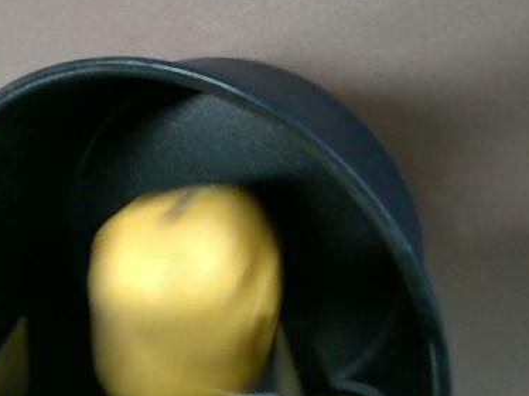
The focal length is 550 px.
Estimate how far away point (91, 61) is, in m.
0.15
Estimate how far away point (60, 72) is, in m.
0.15
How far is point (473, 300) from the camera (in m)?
0.20
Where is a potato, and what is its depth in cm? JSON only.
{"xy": [185, 303], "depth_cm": 16.6}
